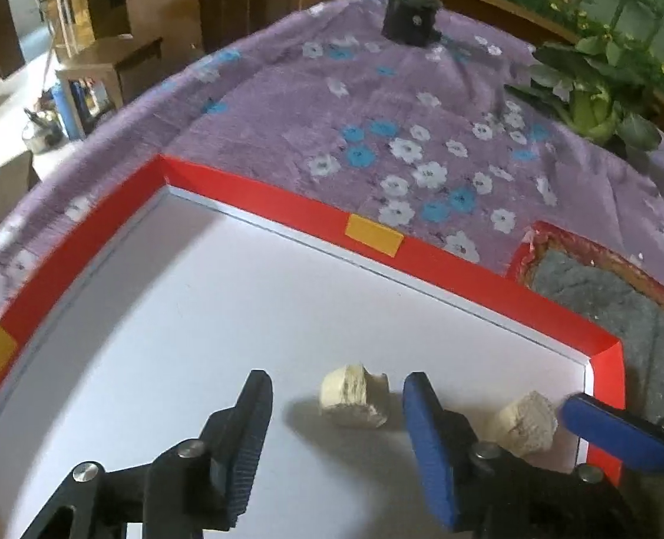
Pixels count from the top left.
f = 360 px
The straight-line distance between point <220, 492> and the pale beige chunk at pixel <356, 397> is 2.3 inches.
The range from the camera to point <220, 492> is 2.6 inches.
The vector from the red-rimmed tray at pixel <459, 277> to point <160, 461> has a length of 5.4 inches.
